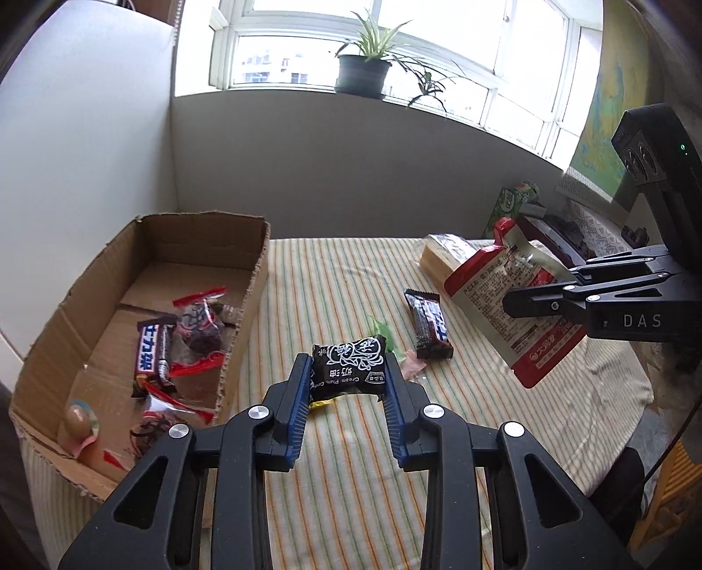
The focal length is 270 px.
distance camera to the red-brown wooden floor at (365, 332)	Not found
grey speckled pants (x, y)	Not in the image
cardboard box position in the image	(246, 307)
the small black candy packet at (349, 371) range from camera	10.5 cm
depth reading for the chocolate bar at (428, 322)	24.2 cm
